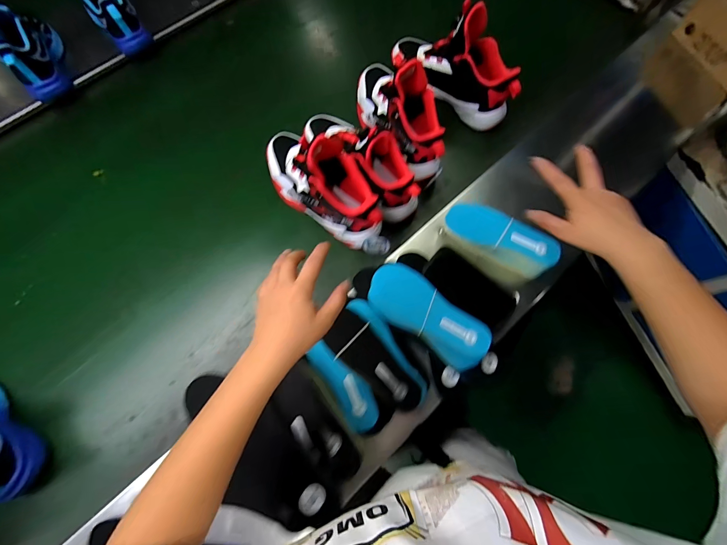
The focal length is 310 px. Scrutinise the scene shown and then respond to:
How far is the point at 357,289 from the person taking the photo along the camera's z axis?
55.5 centimetres

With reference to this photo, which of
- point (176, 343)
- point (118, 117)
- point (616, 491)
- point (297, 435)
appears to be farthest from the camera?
point (616, 491)

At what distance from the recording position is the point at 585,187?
1.196 feet

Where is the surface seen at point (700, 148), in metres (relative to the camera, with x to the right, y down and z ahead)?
(0.827, -0.306, 0.767)

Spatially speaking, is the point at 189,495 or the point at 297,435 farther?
the point at 297,435

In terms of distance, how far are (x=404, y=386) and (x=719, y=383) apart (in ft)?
1.074

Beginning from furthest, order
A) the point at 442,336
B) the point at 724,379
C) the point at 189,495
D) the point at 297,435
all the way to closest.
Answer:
the point at 442,336
the point at 297,435
the point at 724,379
the point at 189,495

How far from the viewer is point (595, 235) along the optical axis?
13.60 inches

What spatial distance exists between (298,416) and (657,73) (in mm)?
1132

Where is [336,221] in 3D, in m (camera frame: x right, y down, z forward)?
(-0.049, -0.091, 0.557)

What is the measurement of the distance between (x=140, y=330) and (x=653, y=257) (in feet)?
2.442

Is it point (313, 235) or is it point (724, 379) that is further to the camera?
point (313, 235)

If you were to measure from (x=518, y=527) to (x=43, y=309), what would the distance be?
77.8 cm

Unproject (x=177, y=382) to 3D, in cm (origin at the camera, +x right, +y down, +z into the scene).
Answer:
(-31.5, 18.5, 52.7)

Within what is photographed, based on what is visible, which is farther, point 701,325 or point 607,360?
point 607,360

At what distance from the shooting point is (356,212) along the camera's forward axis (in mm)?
517

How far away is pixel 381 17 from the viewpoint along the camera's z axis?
874mm

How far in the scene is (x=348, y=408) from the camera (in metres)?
0.476

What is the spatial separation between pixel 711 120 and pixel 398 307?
84.6 centimetres

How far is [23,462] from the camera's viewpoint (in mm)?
454

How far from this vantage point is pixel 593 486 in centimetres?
101.4

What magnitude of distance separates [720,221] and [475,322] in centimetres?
76.7

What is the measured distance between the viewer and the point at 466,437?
1.969 feet
